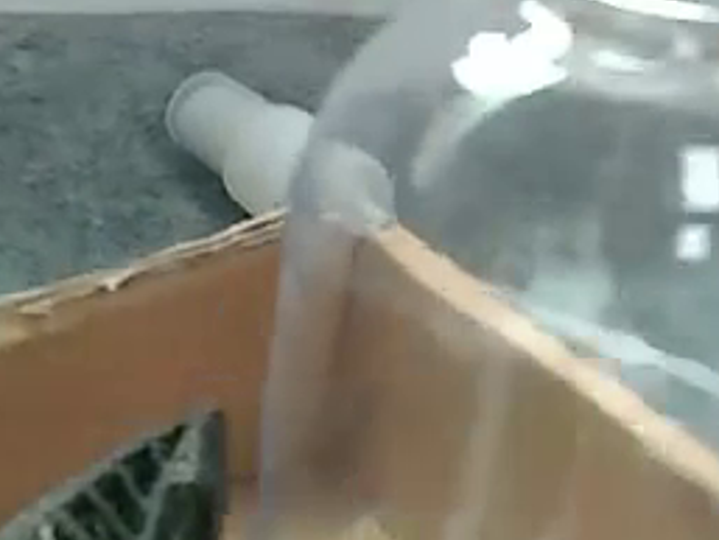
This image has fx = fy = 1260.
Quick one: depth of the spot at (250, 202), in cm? 23
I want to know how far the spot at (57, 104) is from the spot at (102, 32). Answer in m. 0.04
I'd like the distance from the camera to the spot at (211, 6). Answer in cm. 32
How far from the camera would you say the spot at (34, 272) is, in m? 0.22
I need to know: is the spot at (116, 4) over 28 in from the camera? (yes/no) no
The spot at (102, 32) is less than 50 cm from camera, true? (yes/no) yes
